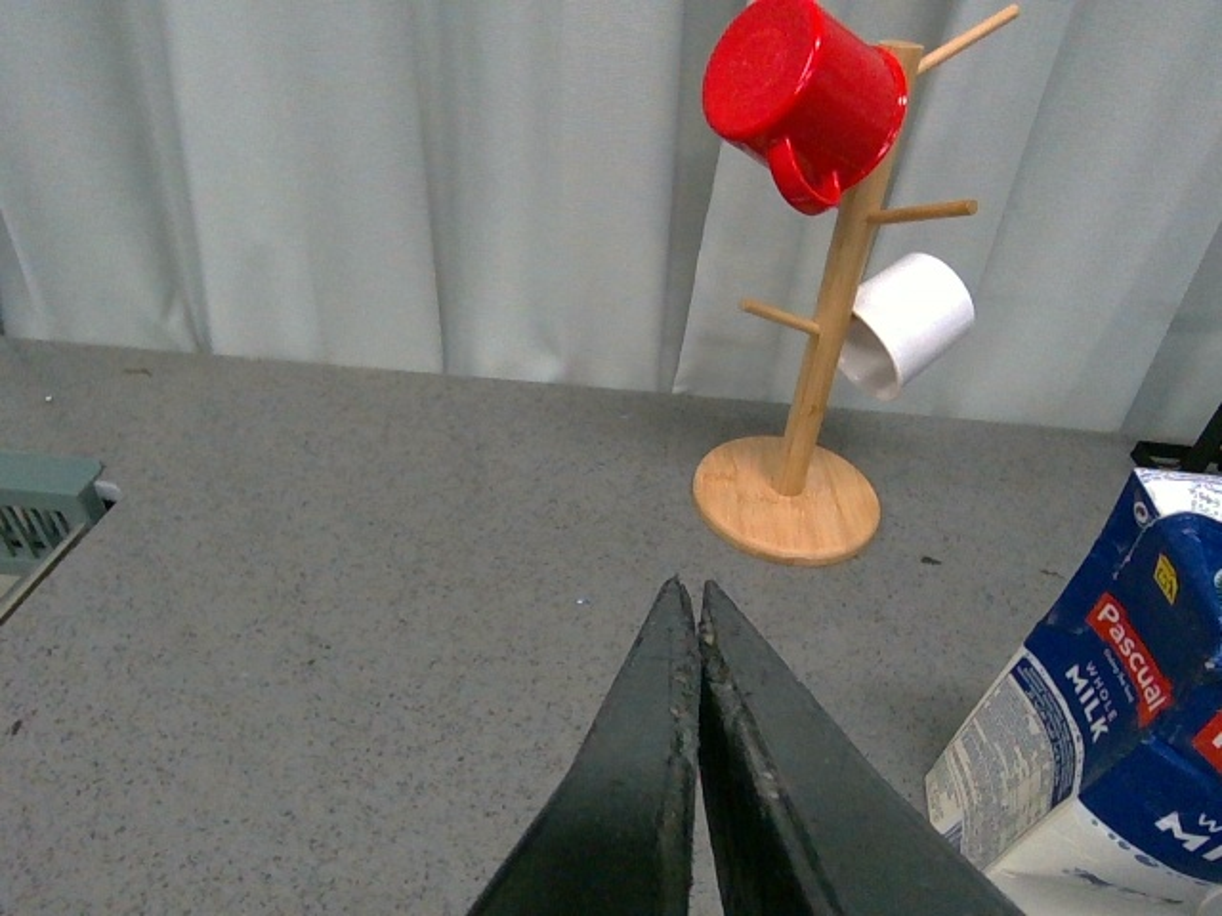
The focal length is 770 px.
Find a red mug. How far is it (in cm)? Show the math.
Pixel: (812, 100)
Edge pixels: (747, 152), (858, 38)
Size in the image = √((858 − 747)² + (152 − 38)²) = 159 px
Actual size ≈ 6.7 cm
Depth = focal length × actual size / size in the image = 770 × 6.7 / 159 = 32.4 cm
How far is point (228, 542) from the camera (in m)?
0.479
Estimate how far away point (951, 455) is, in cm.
61.1
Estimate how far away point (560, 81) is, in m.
0.519
